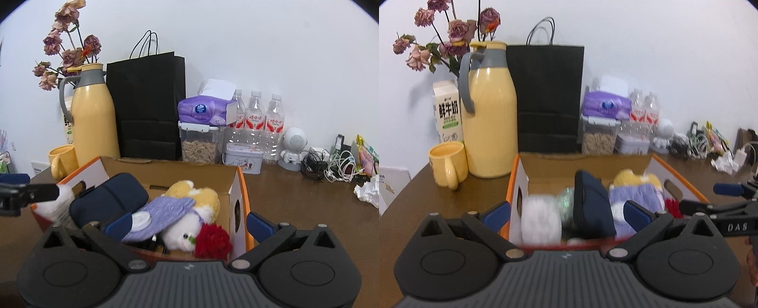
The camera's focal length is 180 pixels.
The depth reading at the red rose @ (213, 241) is 21.4 cm.
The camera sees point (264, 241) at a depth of 7.1 cm.
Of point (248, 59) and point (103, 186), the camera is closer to point (103, 186).
